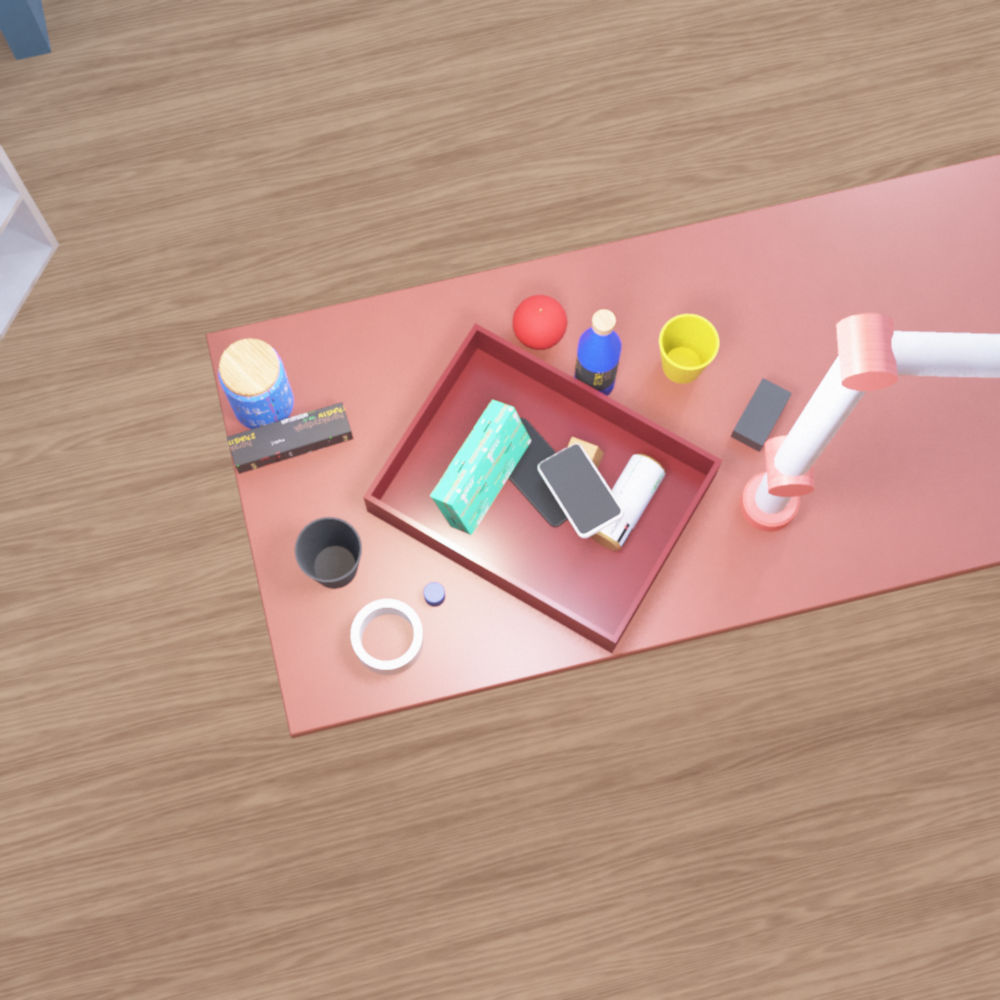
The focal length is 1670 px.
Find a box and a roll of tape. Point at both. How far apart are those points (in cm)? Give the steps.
Box: at (481, 467), depth ≈ 229.0 cm
Roll of tape: at (383, 610), depth ≈ 230.9 cm
Gap across the image ≈ 23.9 cm
Depth gap = 230.9 − 229.0 = 1.9 cm
Total distance = √(gap across the image² + depth gap²) = √(23.9² + 1.9²) = 24.0 cm
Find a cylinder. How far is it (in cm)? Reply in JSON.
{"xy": [434, 594], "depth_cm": 231.3}
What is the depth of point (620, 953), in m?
3.09
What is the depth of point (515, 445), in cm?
234.8
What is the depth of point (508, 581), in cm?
227.4
